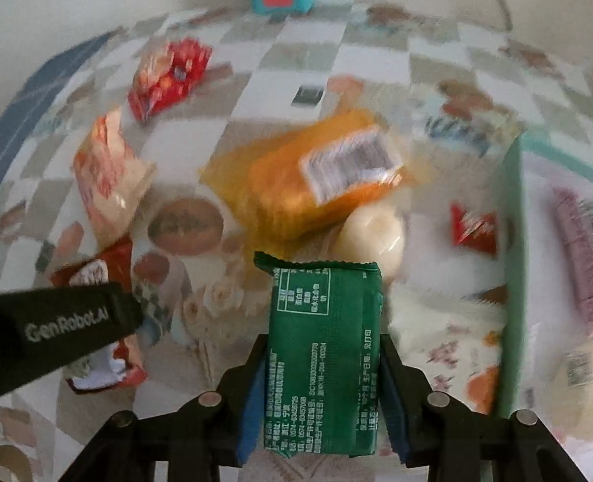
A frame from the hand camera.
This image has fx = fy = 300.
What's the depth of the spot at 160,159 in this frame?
20.3 cm, roughly.

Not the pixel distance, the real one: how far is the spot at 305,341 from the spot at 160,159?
It's about 17.5 cm.

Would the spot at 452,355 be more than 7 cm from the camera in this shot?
Yes

